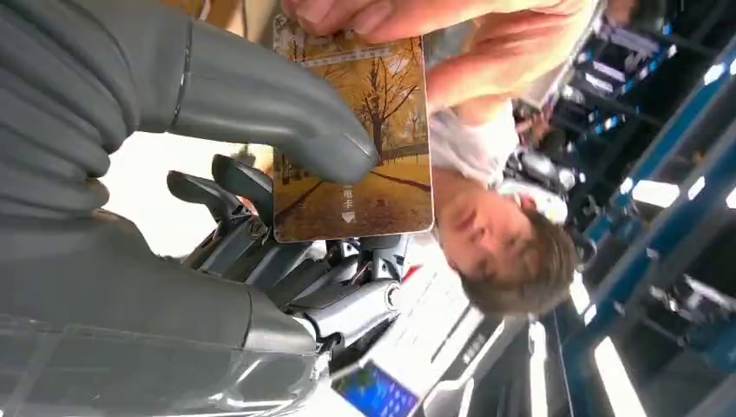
### is the camera less than 0.8 m away from the surface at (716, 324)
Return JSON.
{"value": false}

### Say the depth of the surface at (706, 341). I need it in m. Return JSON.
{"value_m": 1.87}

### Estimate the true distance between the surface at (706, 341) and the surface at (532, 125). I need it in m. Return JSON.
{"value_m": 1.65}

### Distance of the surface at (714, 322) from the lens in m? Return JSON.
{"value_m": 1.85}

